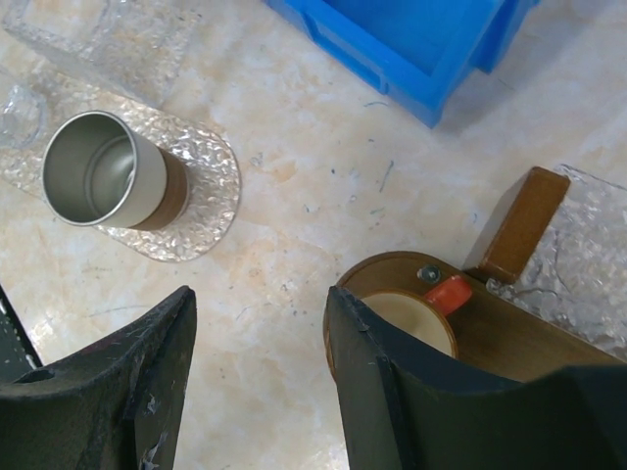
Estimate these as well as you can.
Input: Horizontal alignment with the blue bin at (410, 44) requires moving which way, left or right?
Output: right
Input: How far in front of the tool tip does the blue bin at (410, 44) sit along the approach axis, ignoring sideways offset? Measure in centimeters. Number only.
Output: 22.6
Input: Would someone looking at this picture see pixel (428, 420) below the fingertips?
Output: yes
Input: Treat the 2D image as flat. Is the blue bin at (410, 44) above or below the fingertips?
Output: above
